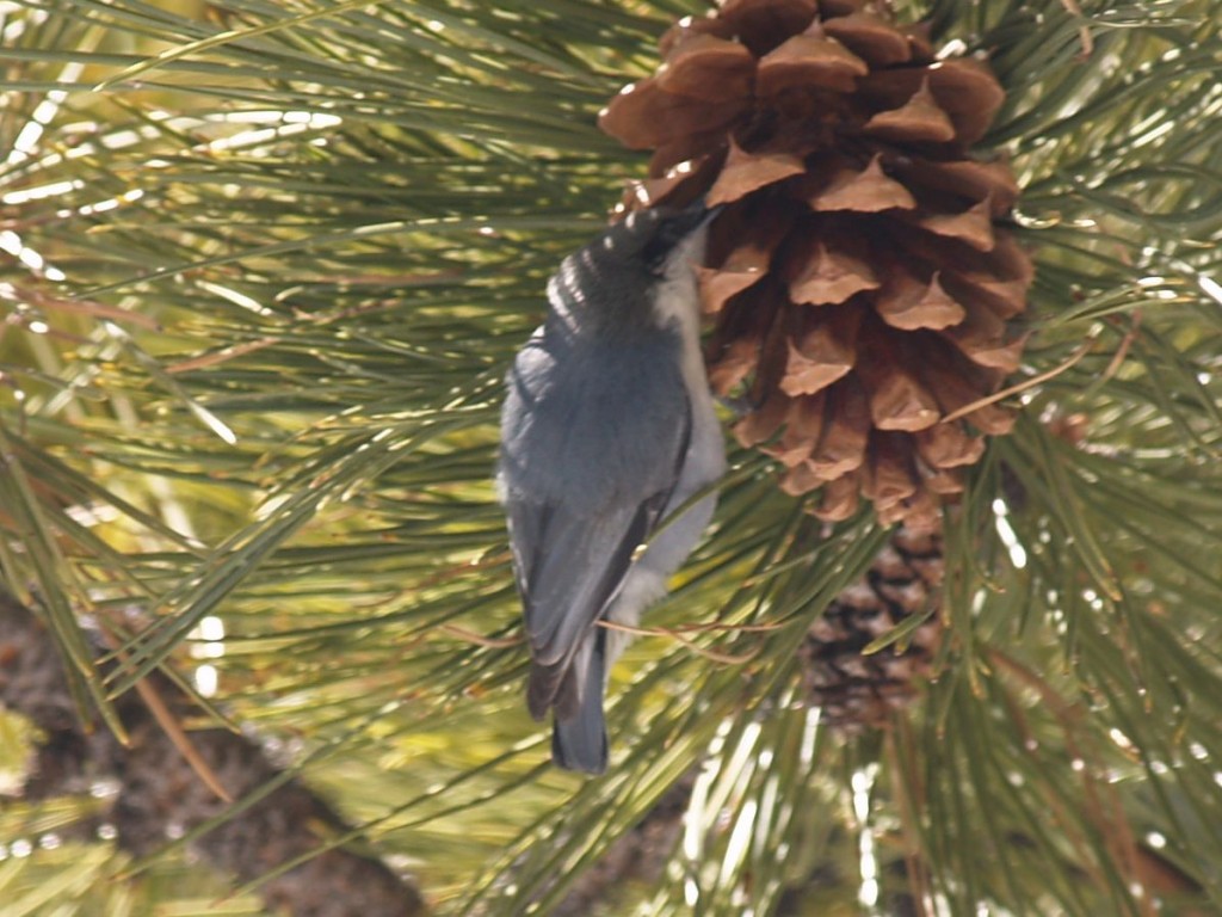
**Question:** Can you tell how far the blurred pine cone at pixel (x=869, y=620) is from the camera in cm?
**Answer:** About 42.4 cm

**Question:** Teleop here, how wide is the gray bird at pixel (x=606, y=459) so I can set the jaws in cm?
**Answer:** About 4.0 cm

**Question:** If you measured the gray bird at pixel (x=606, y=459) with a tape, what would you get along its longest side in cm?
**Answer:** About 10.2 cm

